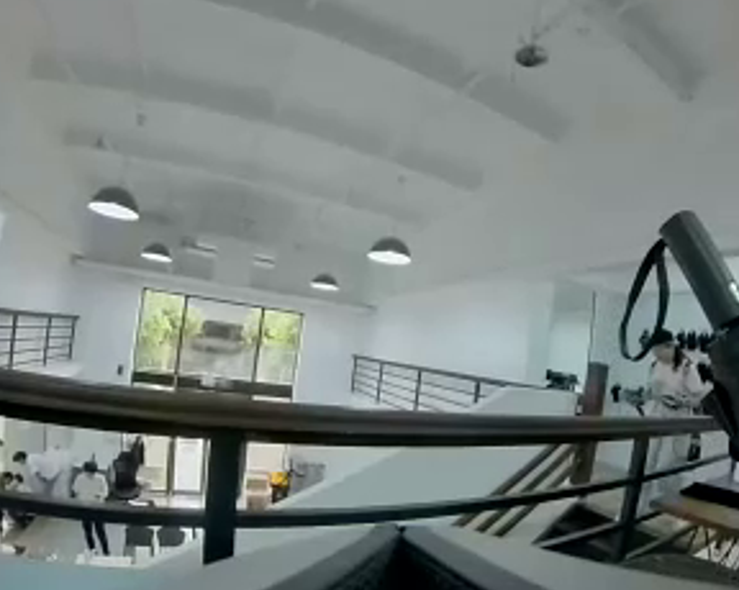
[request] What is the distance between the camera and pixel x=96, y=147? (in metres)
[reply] 4.266 m
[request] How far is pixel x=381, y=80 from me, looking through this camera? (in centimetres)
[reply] 354.7 cm
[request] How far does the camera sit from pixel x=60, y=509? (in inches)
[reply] 20.7 in
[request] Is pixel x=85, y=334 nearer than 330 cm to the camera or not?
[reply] no
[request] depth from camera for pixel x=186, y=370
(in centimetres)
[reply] 606.1 cm
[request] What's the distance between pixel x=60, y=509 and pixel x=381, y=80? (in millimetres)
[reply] 3943 mm
